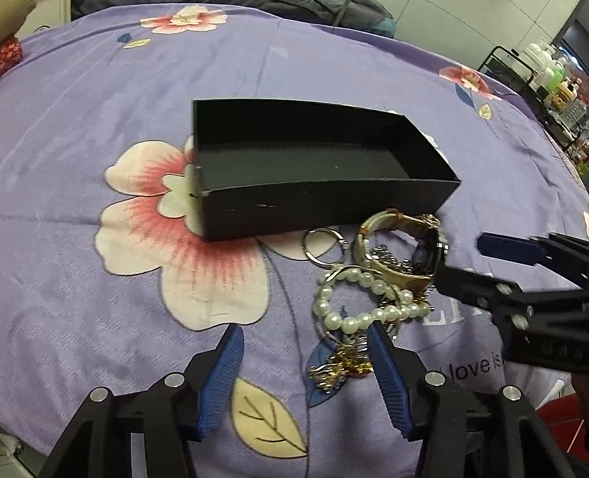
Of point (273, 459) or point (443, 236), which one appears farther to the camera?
point (443, 236)

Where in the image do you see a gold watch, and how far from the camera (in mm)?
[401,254], 195 mm

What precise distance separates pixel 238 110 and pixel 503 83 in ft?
3.826

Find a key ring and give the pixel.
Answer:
[323, 245]

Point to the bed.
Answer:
(61,205)

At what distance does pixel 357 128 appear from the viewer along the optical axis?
23.7 centimetres

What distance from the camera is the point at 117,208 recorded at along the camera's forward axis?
0.153m

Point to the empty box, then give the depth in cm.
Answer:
(307, 164), 21.8 cm

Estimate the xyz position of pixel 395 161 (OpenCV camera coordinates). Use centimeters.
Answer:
(10.2, -8.0, 25.9)

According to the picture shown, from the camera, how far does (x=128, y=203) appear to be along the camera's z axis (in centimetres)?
15.7

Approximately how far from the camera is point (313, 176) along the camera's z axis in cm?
21.3

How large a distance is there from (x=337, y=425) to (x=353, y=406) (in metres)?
0.015

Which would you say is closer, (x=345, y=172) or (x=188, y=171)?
(x=188, y=171)

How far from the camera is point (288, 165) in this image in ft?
0.696

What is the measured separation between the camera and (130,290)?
0.430 ft

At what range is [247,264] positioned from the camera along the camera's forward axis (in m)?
0.159

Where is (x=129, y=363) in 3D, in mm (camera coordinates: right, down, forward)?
(-85, 61, 111)

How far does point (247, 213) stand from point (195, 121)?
0.070 m

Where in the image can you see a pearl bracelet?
[365,299]

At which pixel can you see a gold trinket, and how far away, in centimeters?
[338,368], 13.6 centimeters

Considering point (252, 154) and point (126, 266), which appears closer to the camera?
point (126, 266)

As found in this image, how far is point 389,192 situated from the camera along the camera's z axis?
177 mm

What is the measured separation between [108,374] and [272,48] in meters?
0.444
